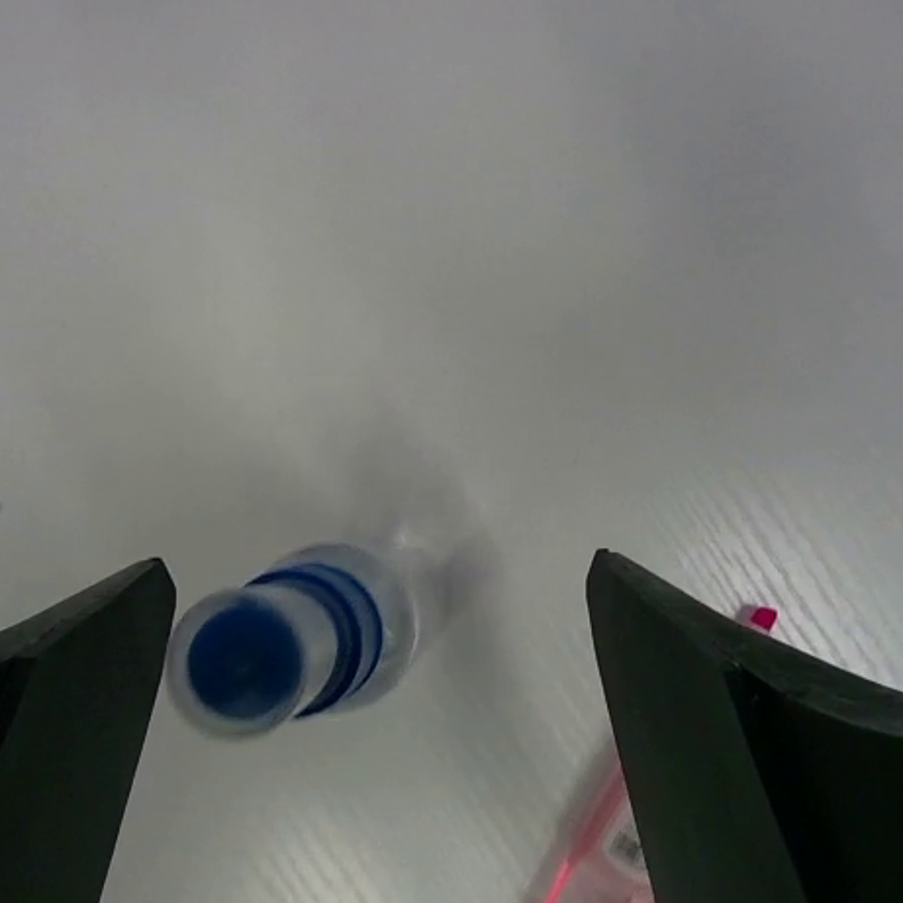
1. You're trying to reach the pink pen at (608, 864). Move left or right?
Looks like right.
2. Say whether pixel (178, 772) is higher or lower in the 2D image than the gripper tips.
Pixel (178, 772) is lower in the 2D image.
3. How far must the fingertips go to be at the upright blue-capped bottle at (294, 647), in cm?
My estimate: 5.5cm.
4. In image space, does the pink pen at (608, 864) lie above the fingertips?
No.
